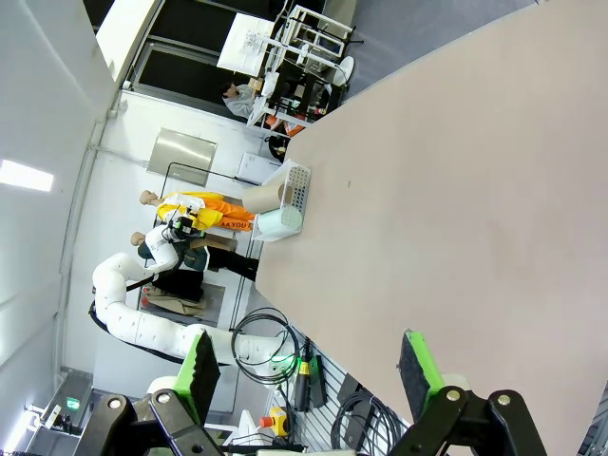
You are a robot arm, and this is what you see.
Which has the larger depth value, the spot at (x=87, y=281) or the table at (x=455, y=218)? I think the spot at (x=87, y=281).
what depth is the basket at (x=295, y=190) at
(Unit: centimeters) Somewhere near 92.1 cm.
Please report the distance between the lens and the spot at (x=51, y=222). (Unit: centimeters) About 294.3 cm.
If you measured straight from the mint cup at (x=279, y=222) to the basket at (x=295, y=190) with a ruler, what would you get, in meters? Approximately 0.102 m.
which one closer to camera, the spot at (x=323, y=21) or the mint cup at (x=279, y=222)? The nearer one is the mint cup at (x=279, y=222).
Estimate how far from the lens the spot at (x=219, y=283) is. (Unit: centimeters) Maybe 446.6 cm.
